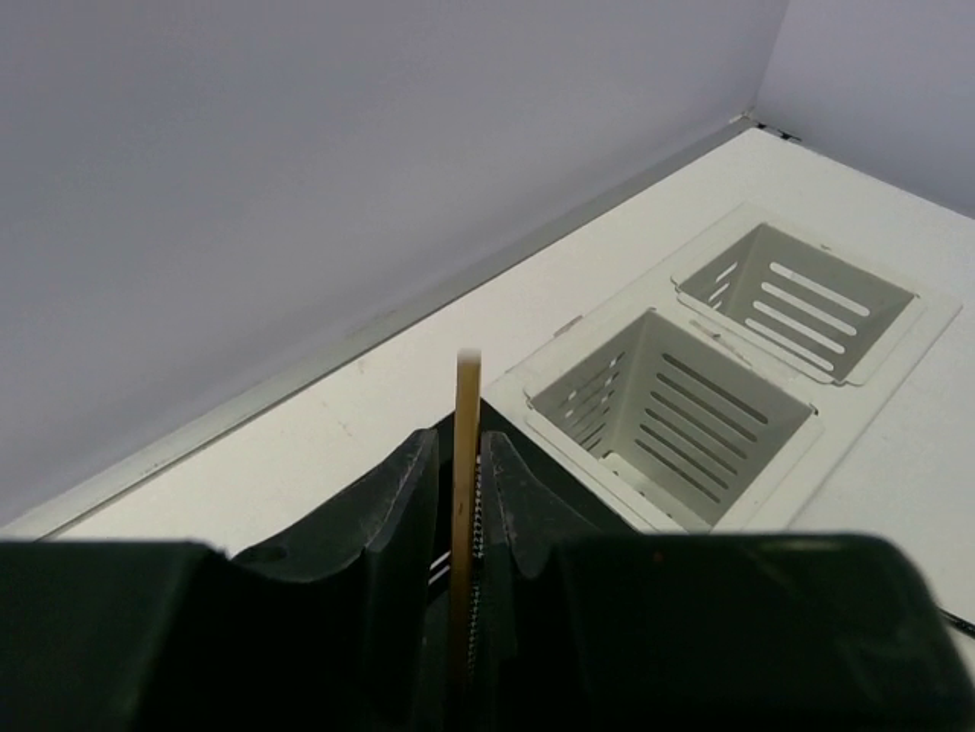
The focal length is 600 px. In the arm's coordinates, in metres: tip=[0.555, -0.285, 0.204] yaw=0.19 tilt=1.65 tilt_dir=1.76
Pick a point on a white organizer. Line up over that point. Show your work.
White organizer: pixel (706, 397)
Spot straight below the gripper: (466, 674)
Error right in the picture ≈ 0.100 m
Error up in the picture ≈ 0.077 m
Picture right, in the arm's axes = (cos(yaw), sin(yaw)) = (cos(0.19), sin(0.19)) = (0.982, 0.189)
Picture up, in the arm's axes = (-sin(yaw), cos(yaw)) = (-0.189, 0.982)
Move = error right · picture right + error up · picture up = 0.100 · (0.982, 0.189) + 0.077 · (-0.189, 0.982) = (0.084, 0.095) m
Goal = tip + move = (0.555, -0.285) + (0.084, 0.095) = (0.639, -0.190) m
Distance to move = √(0.084² + 0.095²) = 0.127 m
Lined up to begin with (within 0.02 m)? 0.127 ≥ 0.02, so no
